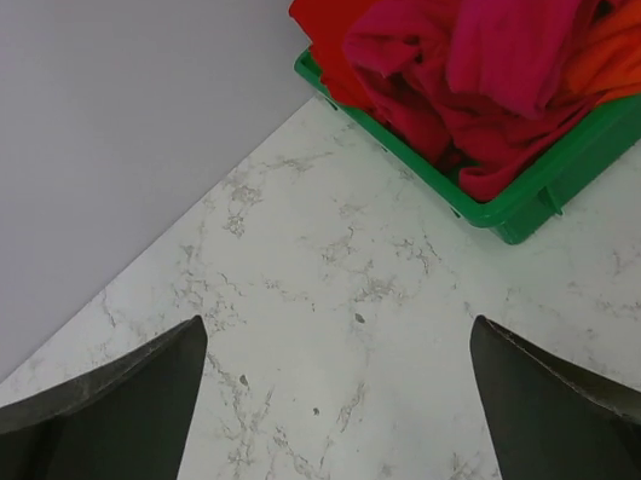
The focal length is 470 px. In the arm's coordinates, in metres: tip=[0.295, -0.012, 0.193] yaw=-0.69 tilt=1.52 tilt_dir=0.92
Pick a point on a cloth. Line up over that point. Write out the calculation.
Cloth: pixel (397, 46)
Spot straight below the gripper: (520, 456)
Error right in the image ≈ 0.016 m (measured parallel to the ground, though from here the point appears left of the landing spot)
Error up in the image ≈ 0.222 m
Image right, in the arm's axes = (cos(yaw), sin(yaw)) = (cos(-0.69), sin(-0.69)) = (0.771, -0.637)
Image up, in the arm's axes = (-sin(yaw), cos(yaw)) = (0.637, 0.771)
Move = error right × image right + error up × image up = 0.016 × (0.771, -0.637) + 0.222 × (0.637, 0.771) = (0.154, 0.161) m
Goal = tip + move = (0.295, -0.012) + (0.154, 0.161) = (0.449, 0.149) m
Distance to move = √(0.154² + 0.161²) = 0.223 m
Already lined up (within 0.02 m)? 0.223 ≥ 0.02, so no
